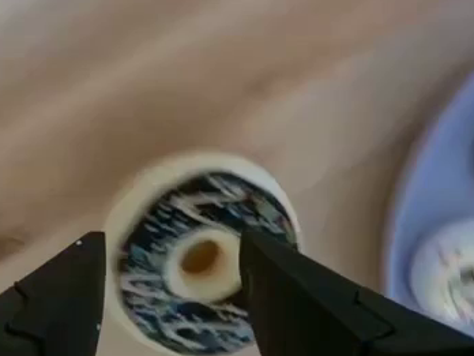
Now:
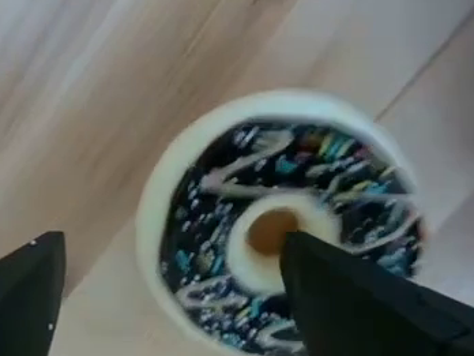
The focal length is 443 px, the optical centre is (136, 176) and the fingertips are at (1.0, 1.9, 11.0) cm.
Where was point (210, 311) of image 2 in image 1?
[142, 299]
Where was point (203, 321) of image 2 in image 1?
[134, 304]
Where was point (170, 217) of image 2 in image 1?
[144, 218]
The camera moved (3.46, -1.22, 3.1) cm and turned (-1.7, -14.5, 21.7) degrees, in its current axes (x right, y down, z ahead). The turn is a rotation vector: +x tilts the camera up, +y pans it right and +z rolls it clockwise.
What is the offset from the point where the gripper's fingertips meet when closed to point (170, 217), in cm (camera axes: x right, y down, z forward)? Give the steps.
Same point in image 1: (144, 218)
Lens distortion: small
Corrected for the turn = (144, 218) rotated by (1.7, 14.5, -21.7) degrees = (270, 179)
Shift in x = 270 − 170 = 100 px
Pixels from centre = 270 − 136 = 134 px
Depth = (focal length × move right − pixels from centre × move ahead) / shift = (443 × 3.46 − 134 × 3.1) / 100 = (1532.78 − 415.4) / 100 = 1117.38 / 100 = 11.2 cm
Right of the camera = (x − centre x) × depth / focal length = (170 − 136) × 11.2 / 443 = 0.9 cm
Down from the camera = (y − centre y) × depth / focal length = (217 − 176) × 11.2 / 443 = 1.0 cm
From the fingertips = (right, down, depth) − fingertips = (0.9, 1.0, 11.2) − (1.0, 1.9, 11.0) = (-0.1, -0.9, 0.2) cm
If I closed now, would that point be between the fingertips? maybe
